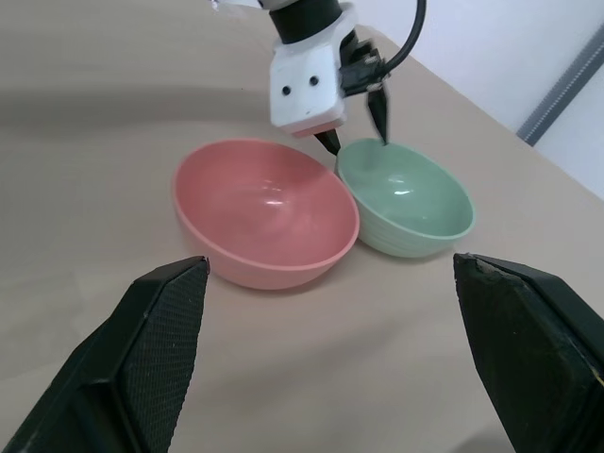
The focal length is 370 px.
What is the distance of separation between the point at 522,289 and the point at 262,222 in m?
0.261

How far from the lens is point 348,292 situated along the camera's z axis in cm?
30.2

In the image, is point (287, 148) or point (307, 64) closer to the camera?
point (307, 64)

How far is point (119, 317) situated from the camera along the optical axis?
2.63 inches

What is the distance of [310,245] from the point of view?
311 millimetres

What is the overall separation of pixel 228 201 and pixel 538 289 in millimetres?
265

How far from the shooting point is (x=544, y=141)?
839 mm

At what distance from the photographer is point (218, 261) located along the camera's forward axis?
0.242m

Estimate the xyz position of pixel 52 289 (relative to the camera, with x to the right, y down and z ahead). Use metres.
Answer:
(-0.152, 0.040, 0.232)

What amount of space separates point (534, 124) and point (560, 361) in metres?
0.969

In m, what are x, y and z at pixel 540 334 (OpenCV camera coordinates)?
(0.043, 0.019, 0.064)

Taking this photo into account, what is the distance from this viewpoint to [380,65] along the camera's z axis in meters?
0.244

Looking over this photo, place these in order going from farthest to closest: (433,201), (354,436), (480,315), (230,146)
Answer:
(433,201) > (230,146) > (354,436) > (480,315)

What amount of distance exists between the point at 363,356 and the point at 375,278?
0.253ft

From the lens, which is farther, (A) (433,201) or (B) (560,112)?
(B) (560,112)

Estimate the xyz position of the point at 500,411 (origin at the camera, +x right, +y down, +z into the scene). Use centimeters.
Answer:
(4.3, 3.9, 7.6)

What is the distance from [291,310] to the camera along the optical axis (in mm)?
273

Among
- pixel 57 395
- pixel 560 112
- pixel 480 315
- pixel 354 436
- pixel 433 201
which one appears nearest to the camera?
pixel 57 395

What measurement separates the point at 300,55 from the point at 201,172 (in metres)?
0.113

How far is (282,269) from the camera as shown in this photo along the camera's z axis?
0.779 feet

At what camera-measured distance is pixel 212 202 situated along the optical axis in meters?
0.300

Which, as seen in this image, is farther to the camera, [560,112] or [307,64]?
[560,112]

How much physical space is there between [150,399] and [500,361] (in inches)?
2.70
